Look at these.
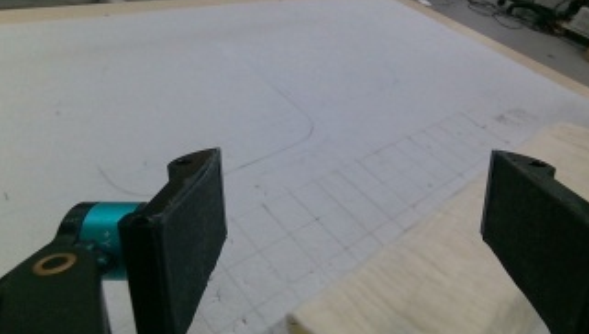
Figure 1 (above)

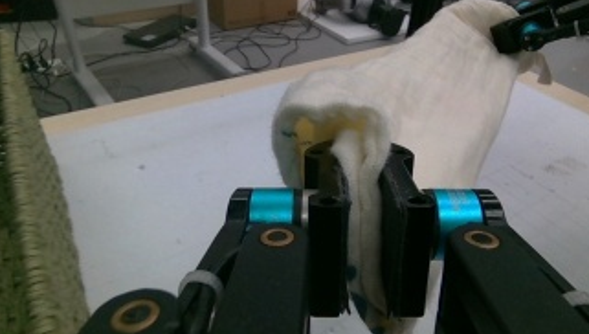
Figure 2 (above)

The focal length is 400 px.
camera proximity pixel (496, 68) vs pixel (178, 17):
Pixel (496, 68)
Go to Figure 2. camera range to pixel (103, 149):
39.4 cm
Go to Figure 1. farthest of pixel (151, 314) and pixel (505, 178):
Pixel (505, 178)
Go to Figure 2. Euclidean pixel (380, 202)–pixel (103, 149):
36.5 cm
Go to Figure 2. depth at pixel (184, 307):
6.0 cm
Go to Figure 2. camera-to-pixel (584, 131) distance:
45.8 cm
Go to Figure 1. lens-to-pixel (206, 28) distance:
38.3 cm
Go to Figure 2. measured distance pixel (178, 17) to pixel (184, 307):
257.1 cm
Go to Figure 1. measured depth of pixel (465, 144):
30.9 cm
